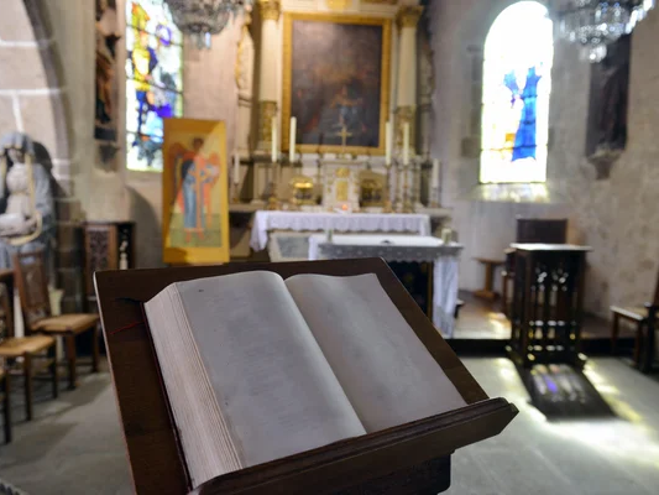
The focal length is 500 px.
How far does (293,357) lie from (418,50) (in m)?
8.50

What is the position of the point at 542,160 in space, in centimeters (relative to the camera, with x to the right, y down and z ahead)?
(296, -122, 699)

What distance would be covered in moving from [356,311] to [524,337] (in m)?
3.68

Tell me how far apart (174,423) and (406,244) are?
149 inches

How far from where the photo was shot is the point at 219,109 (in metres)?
7.73

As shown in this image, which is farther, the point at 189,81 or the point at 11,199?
the point at 189,81

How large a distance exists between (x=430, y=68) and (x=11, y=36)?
6.15 metres

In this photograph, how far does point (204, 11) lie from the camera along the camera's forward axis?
509 cm

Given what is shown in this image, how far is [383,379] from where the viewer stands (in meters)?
0.77

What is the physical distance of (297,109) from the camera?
26.1 ft

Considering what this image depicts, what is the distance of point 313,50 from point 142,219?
12.6 ft

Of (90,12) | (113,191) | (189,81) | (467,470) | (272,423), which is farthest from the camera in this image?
(189,81)

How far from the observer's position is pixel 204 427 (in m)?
0.59

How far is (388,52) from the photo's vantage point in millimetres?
8080

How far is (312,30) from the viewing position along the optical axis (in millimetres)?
7976

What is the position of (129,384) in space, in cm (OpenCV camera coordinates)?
(-26, 18, 65)

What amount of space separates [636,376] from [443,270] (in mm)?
1665

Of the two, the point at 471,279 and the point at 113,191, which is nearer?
the point at 113,191

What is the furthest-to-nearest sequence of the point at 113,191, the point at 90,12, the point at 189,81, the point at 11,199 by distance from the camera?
the point at 189,81, the point at 113,191, the point at 90,12, the point at 11,199

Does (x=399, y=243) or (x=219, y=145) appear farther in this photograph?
(x=219, y=145)

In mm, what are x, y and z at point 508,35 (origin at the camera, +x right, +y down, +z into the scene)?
(2679, -3172, 7484)

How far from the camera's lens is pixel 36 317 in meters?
3.62

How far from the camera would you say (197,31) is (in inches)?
206
